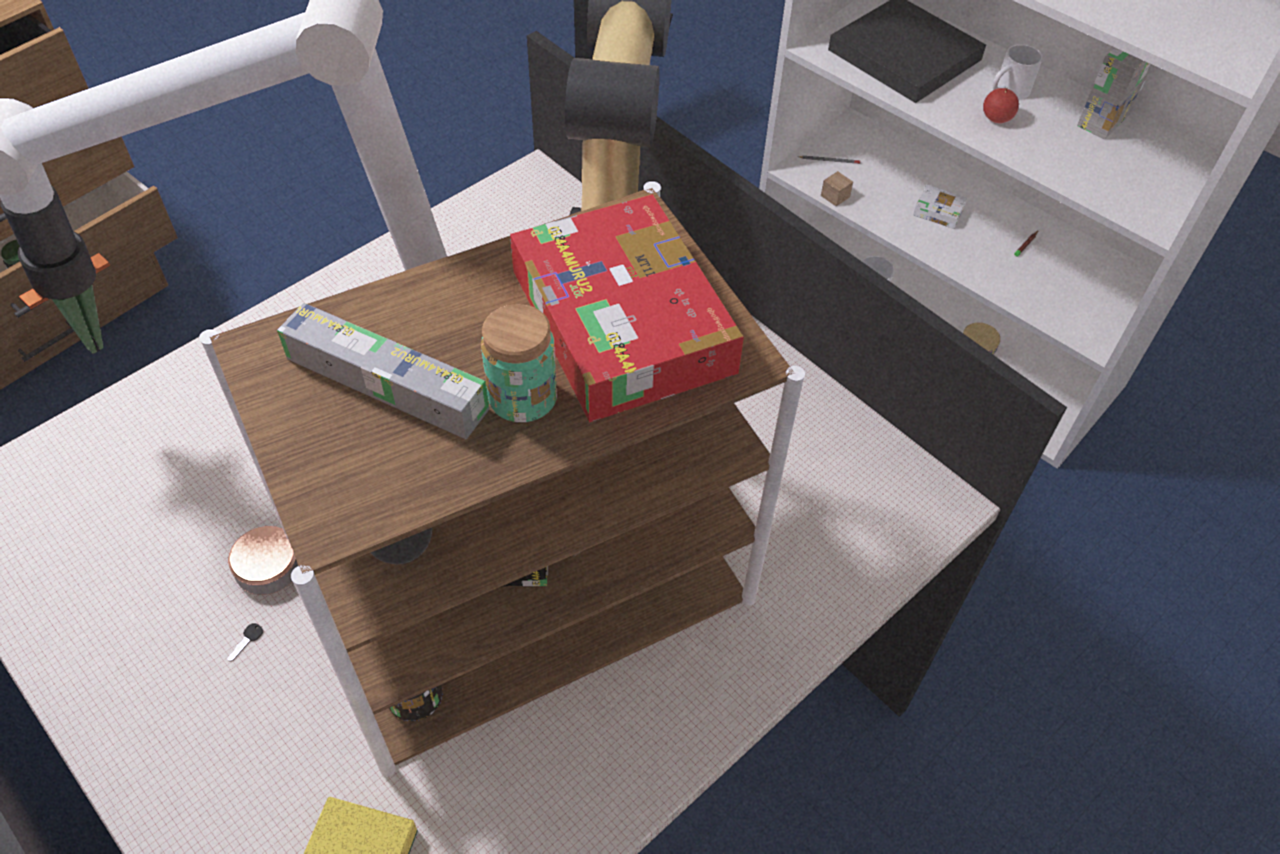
**Straight-line distance, the box near (385, 370) to the jar near (519, 363)?
A. 0.13 meters
B. 0.19 meters**
A. 0.13 meters

**Find the distance between the box near (385, 370) and the camera.
A. 0.62 meters
B. 1.01 meters
C. 0.24 meters
D. 0.38 meters**
B. 1.01 meters

**How far from the camera would you say the jar near (519, 363) is?
A. 0.30 meters
B. 0.97 meters
C. 1.74 meters
D. 0.54 meters**
B. 0.97 meters

**Answer this for the image: the key near (248, 637) closer to the camera than the spot at pixel (957, 837)?
A. No
B. Yes**
B. Yes

**What's the camera depth reading for the spot at pixel (550, 492)?
A. 0.72 meters
B. 1.17 meters
C. 1.88 meters
D. 0.45 meters**
B. 1.17 meters

**For this image, determine the depth of the spot at pixel (708, 574).
A. 0.80 meters
B. 2.62 meters
C. 4.74 meters
D. 1.45 meters**
D. 1.45 meters

